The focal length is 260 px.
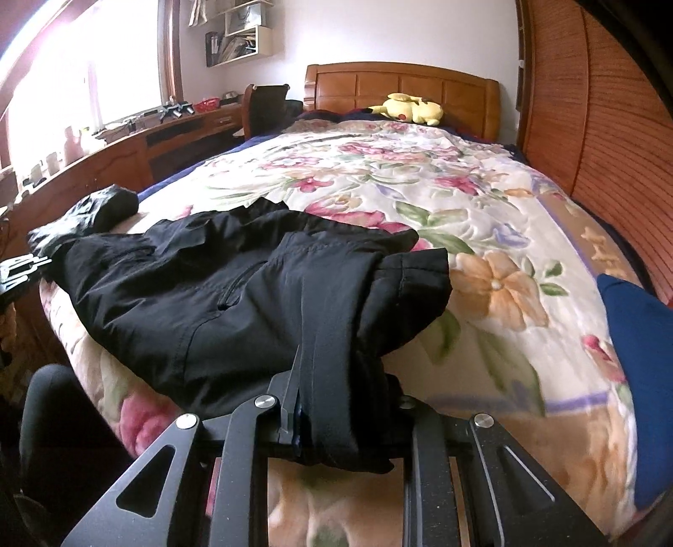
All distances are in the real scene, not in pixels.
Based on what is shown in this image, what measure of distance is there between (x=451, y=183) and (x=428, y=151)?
49.6 cm

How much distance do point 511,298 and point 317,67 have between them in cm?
207.0

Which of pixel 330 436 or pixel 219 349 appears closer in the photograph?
pixel 330 436

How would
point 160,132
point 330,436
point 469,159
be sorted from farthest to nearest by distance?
point 160,132 → point 469,159 → point 330,436

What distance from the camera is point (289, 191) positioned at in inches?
22.98

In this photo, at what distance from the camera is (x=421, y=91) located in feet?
4.36

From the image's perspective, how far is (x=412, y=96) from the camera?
53.92 inches

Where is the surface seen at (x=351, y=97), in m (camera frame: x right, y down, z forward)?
(0.118, -1.361, 1.505)

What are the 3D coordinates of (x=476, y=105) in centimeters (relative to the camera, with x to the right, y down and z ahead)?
(96.2, -123.3, 124.1)

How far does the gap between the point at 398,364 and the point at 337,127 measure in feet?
5.00

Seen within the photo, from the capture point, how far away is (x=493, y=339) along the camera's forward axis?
23.1cm

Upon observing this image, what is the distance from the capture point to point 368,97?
1471 millimetres

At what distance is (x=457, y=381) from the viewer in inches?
7.72

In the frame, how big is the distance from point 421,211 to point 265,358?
0.43 metres

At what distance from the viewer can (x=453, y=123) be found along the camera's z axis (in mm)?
1365

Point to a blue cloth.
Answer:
(635, 378)

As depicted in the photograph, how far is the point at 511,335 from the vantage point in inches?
9.18

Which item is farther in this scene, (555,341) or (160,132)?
(160,132)
